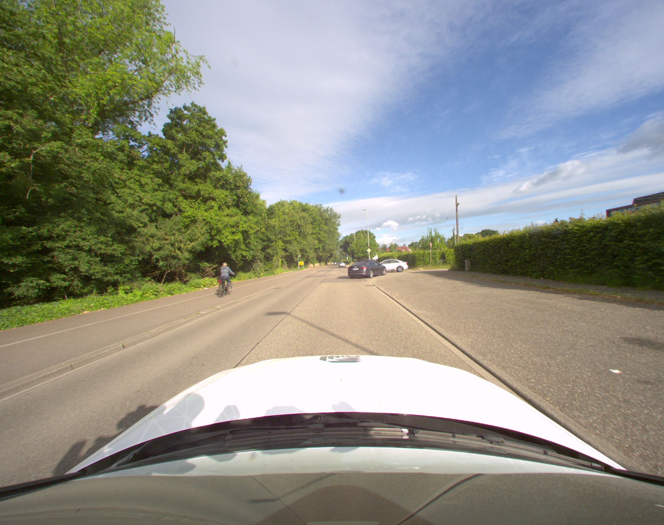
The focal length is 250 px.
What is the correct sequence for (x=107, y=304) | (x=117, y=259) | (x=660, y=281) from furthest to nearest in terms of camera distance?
(x=117, y=259), (x=107, y=304), (x=660, y=281)

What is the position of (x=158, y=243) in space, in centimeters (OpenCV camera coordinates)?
(-985, -94, 1370)

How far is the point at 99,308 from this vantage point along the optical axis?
926 cm

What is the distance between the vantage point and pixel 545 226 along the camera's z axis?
10.9 m

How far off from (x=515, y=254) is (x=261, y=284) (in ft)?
54.5

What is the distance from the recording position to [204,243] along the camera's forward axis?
17.5 meters

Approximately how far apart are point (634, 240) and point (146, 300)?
60.0 feet

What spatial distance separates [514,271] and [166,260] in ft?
68.3

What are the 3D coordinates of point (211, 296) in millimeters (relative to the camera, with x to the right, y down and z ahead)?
(-6608, 1830, 13129)

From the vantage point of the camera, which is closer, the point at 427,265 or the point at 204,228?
the point at 204,228

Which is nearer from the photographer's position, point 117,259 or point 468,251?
point 117,259

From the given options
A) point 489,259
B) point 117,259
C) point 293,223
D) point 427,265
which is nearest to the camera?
point 117,259

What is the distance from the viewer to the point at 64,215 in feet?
31.4

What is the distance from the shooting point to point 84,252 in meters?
10.7

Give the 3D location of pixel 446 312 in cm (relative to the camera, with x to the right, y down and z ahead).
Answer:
(295, 137, 666)

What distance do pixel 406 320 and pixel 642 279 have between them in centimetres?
721

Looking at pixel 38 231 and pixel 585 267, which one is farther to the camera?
pixel 38 231

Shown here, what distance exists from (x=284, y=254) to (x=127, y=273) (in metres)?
37.2

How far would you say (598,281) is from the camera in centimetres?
836

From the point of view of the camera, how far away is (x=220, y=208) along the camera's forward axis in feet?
63.7

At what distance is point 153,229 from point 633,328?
59.4 feet

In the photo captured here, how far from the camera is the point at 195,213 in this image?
1666 cm

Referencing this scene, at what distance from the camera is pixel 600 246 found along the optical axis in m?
8.39
